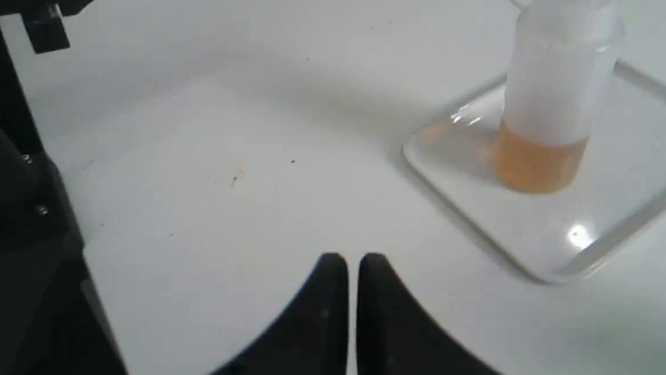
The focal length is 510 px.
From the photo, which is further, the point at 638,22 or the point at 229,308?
the point at 638,22

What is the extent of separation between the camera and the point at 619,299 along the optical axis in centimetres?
37.6

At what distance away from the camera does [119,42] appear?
0.614m

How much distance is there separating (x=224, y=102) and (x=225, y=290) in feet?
0.725

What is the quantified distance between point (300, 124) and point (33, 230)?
0.804ft

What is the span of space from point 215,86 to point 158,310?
0.852 feet

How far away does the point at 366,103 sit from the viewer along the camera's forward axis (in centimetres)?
52.7

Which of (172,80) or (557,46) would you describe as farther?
(172,80)

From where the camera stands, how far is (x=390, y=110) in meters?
0.519

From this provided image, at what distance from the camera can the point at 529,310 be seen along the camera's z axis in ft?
1.230

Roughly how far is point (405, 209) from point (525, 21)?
0.568 ft

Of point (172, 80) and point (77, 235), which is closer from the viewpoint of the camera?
point (77, 235)

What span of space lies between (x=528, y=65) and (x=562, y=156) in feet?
0.281

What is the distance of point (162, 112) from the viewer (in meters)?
0.532

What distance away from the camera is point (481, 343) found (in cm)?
35.8

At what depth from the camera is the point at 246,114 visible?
1.718 ft

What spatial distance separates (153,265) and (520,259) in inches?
11.33

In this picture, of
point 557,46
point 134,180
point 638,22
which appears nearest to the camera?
point 557,46

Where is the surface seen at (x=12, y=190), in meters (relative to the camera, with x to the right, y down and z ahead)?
(-0.251, 0.003, 0.413)

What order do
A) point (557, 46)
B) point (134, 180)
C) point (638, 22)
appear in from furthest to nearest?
point (638, 22), point (134, 180), point (557, 46)

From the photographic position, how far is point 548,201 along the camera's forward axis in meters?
0.441

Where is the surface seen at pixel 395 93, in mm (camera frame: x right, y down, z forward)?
(65, -99, 536)

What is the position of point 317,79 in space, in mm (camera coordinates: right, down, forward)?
(-16, -116, 555)
